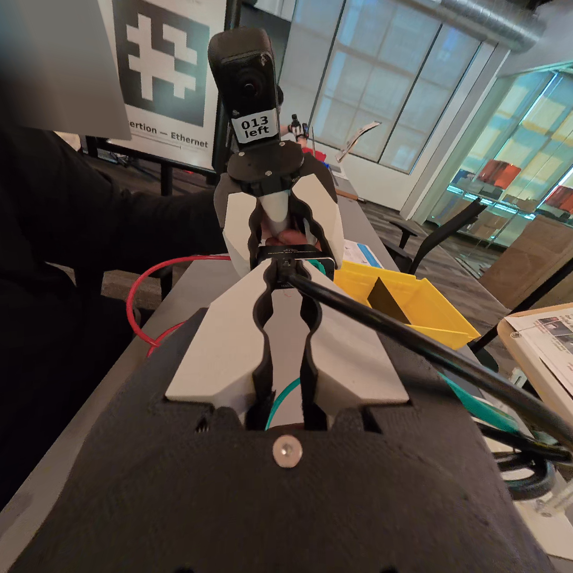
Question: Give me the depth of the table located at 190,288. A rough figure will do. Tell me briefly.
Answer: Depth: 0.5 m.

Question: How far back from the lens is the spot at 421,182? A rough figure will do. Tell me briefly.
Answer: Somewhere near 4.8 m.

Question: How much distance lies between the spot at 429,43 and the table located at 190,288, point to point? A rough figure will do. Tell me briefly.
Answer: It comes to 5.6 m.

Question: Check the photo: how much farther is the spot at 473,20 than the spot at 263,13? A rough figure will do. Tell me briefly.
Answer: The spot at 473,20 sits 0.5 m further back.

Question: How far does the spot at 316,171 lie from the point of view of this shot? A rough figure will do. Tell me briefly.
Answer: It's roughly 0.2 m from the lens.

Question: Give me the depth of the spot at 429,43. A rough figure will do. Tell me briefly.
Answer: It's roughly 3.8 m from the lens.

Question: So which is further, the spot at 474,101 or the spot at 176,366? Tell me briefly.
Answer: The spot at 474,101 is further.

